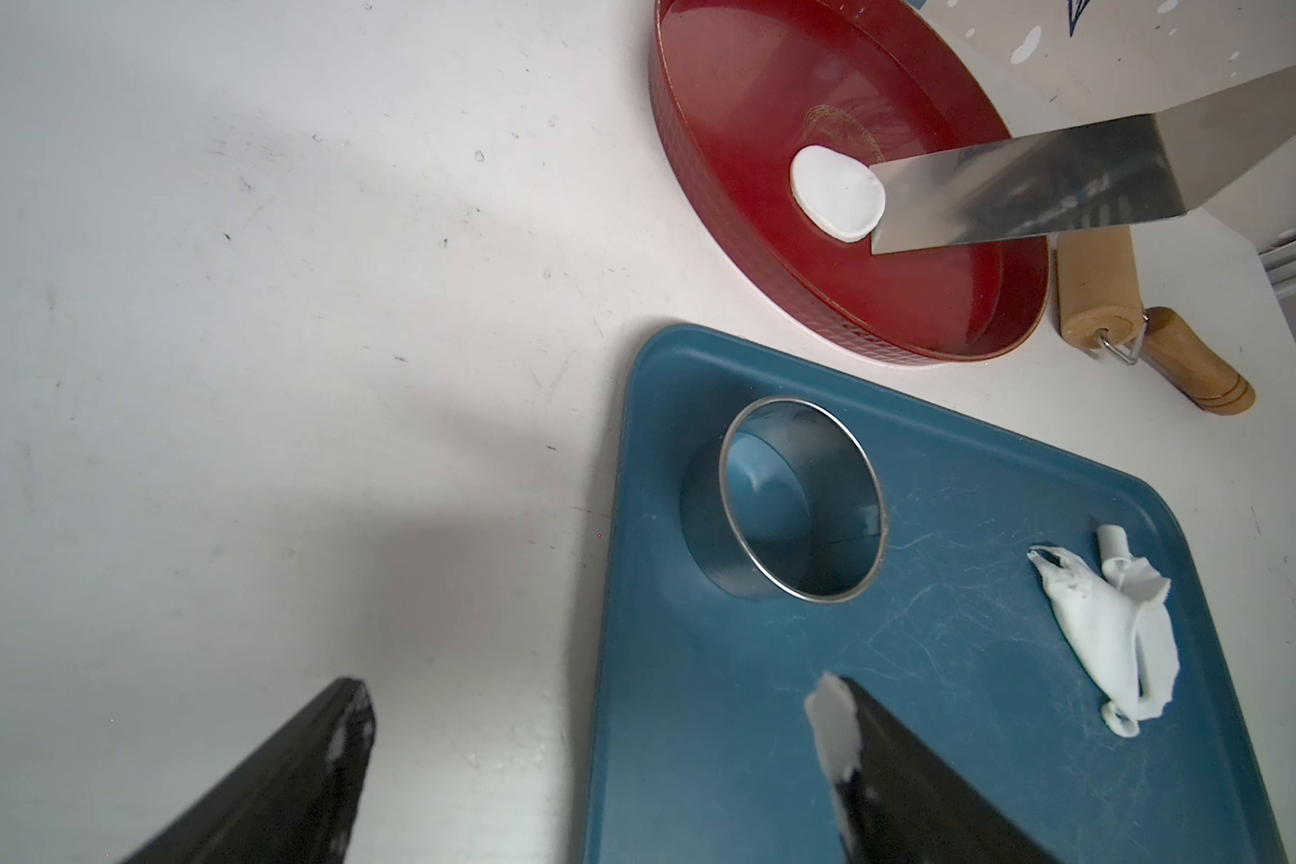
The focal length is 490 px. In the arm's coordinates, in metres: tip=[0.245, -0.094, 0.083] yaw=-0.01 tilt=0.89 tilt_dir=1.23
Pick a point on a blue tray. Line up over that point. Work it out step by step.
Blue tray: at (705, 784)
Where the gripper would land: (515, 661)
Error right in the picture: about 0.066 m
Error up in the picture: about -0.037 m
Picture right, in the arm's axes = (cos(yaw), sin(yaw)) = (cos(-0.01), sin(-0.01)) = (1.000, -0.010)
Picture up, in the arm's axes = (-sin(yaw), cos(yaw)) = (0.010, 1.000)
Move = error right * picture right + error up * picture up = 0.066 * (1.000, -0.010) + (-0.037) * (0.010, 1.000) = (0.066, -0.038) m
New position = tip + move = (0.245, -0.094) + (0.066, -0.038) = (0.311, -0.132) m
Distance to move = sqrt(0.066^2 + (-0.038)^2) = 0.076 m
Already lined up (within 0.02 m)? 0.076 >= 0.02, so no
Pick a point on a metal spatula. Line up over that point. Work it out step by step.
Metal spatula: at (1133, 169)
Where the gripper would land: (515, 661)
Error right in the picture: about 0.265 m
Error up in the picture: about 0.198 m
Picture right, in the arm's axes = (cos(yaw), sin(yaw)) = (cos(-0.01), sin(-0.01)) = (1.000, -0.010)
Picture up, in the arm's axes = (-sin(yaw), cos(yaw)) = (0.010, 1.000)
Move = error right * picture right + error up * picture up = 0.265 * (1.000, -0.010) + 0.198 * (0.010, 1.000) = (0.267, 0.195) m
New position = tip + move = (0.245, -0.094) + (0.267, 0.195) = (0.512, 0.101) m
Distance to move = sqrt(0.267^2 + 0.195^2) = 0.331 m
Already lined up (within 0.02 m)? 0.331 >= 0.02, so no
